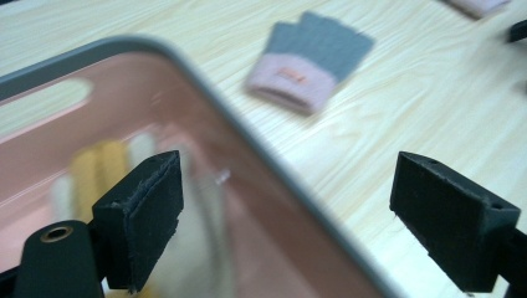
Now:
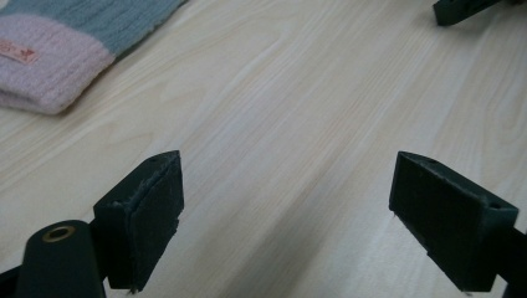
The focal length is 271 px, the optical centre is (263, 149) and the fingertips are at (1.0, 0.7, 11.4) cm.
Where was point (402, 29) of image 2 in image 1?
[504, 93]
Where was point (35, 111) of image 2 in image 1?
[300, 109]
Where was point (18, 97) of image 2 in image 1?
[294, 101]
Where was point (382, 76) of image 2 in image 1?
[491, 124]
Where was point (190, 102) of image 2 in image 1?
[376, 120]
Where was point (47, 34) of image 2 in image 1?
[308, 68]
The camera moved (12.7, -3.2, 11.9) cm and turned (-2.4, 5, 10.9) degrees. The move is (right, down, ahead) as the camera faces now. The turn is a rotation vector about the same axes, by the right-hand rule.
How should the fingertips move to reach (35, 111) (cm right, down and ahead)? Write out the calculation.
Same point in image 1: (300, 109)
Lens distortion: small
Without the rotation = (300, 109) rotated by (2.4, -5, -10.9) degrees = (267, 94)
Disparity in x = 267 - 35 = 232 px
Pixels from centre = 267 - 263 = 4 px
Depth = (focal length × move right - pixels from centre × move ahead) / disparity = (271 × 12.7 - 4 × 11.9) / 232 = (3441.7 - 47.6) / 232 = 3394.1 / 232 = 14.6 cm
Right of the camera ≈ -12.5 cm
Down from the camera ≈ -2.1 cm
Offset = (right, down, depth) - fingertips = (-12.5, -2.1, 14.6) - (1.0, 0.7, 11.4) = (-13.5, -2.8, 3.2) cm
Between the fingers? no
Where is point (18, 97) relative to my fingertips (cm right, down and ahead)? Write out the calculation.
Same point in image 1: (294, 101)
Lens distortion: small
Without the rotation = (294, 101) rotated by (2.4, -5, -10.9) degrees = (260, 87)
Disparity in x = 260 - 18 = 242 px
Pixels from centre = 260 - 263 = -3 px
Depth = (focal length × move right - pixels from centre × move ahead) / disparity = (271 × 12.7 - (-3) × 11.9) / 242 = (3441.7 - (-35.7)) / 242 = 3477.4 / 242 = 14.4 cm
Right of the camera ≈ -13.2 cm
Down from the camera ≈ -2.8 cm
Offset = (right, down, depth) - fingertips = (-13.2, -2.8, 14.4) - (1.0, 0.7, 11.4) = (-14.2, -3.5, 3.0) cm
Between the fingers? no
